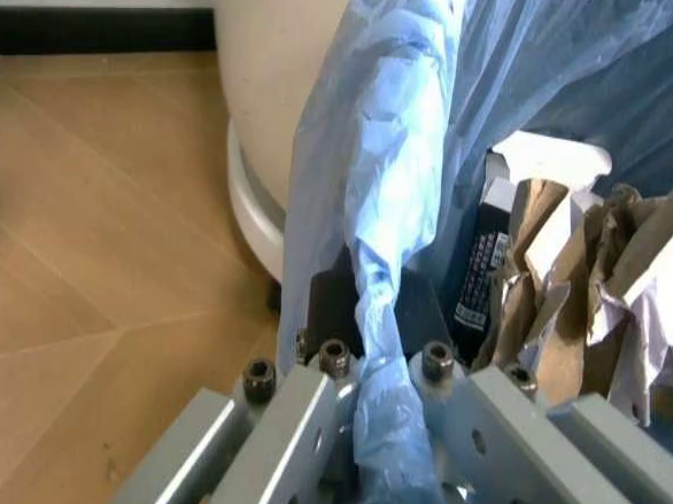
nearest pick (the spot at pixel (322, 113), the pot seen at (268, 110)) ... spot at pixel (322, 113)
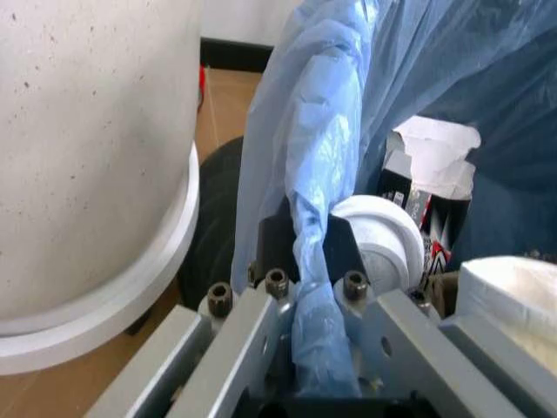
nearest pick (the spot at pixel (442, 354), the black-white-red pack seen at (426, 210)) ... spot at pixel (442, 354)
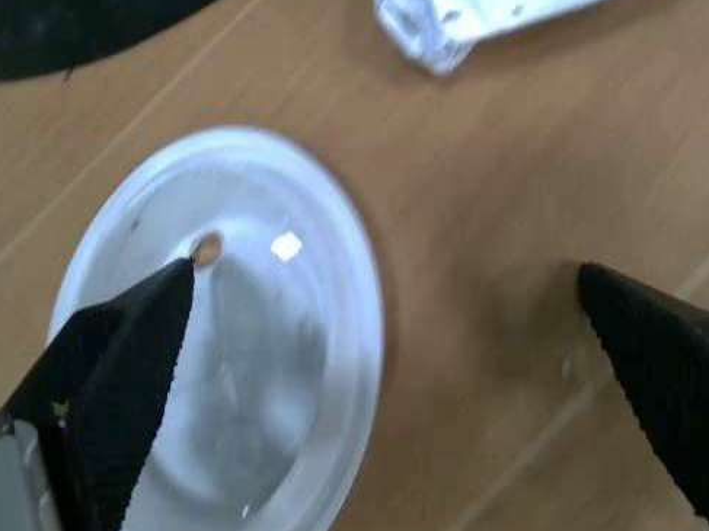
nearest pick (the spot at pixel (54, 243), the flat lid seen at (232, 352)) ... flat lid seen at (232, 352)
